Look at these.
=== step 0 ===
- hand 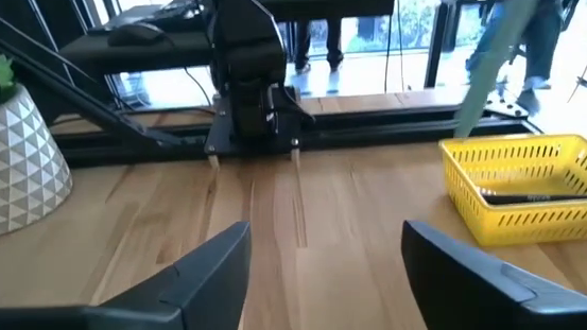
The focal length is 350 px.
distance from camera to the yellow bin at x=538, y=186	371mm.
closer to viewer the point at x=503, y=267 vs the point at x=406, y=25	The point at x=503, y=267.
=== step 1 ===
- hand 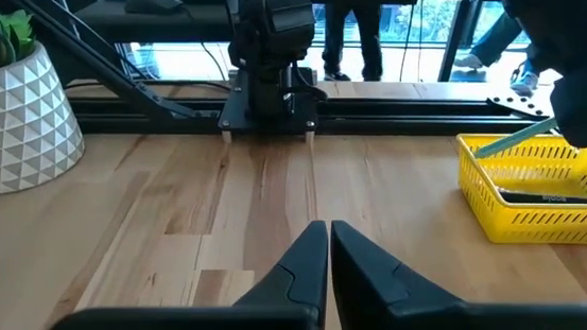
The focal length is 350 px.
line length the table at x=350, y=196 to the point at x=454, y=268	120mm.
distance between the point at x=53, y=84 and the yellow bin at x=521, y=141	482mm.
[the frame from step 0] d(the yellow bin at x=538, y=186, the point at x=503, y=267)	376mm.
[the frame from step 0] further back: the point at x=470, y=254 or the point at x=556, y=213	The point at x=556, y=213.
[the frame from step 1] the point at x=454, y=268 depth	285mm.
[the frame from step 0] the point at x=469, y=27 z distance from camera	3021mm.
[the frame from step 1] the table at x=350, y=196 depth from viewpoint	360mm.
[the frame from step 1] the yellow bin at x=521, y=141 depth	331mm.
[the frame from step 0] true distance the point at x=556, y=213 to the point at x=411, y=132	212mm.
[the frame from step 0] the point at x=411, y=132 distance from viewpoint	465mm.
